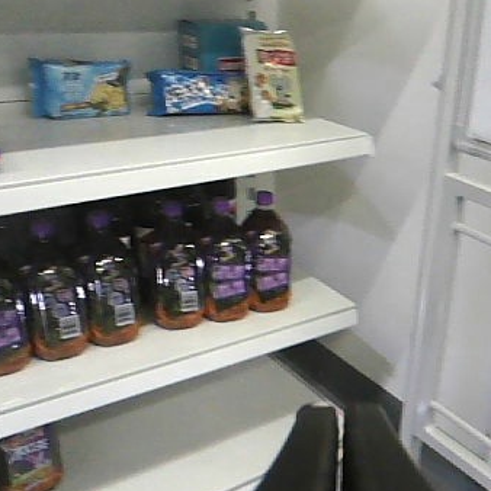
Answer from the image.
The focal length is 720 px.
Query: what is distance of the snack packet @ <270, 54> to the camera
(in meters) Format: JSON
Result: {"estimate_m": 1.171}
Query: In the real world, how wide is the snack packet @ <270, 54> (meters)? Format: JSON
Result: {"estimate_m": 0.086}
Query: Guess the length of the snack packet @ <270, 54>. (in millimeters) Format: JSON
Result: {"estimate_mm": 147}
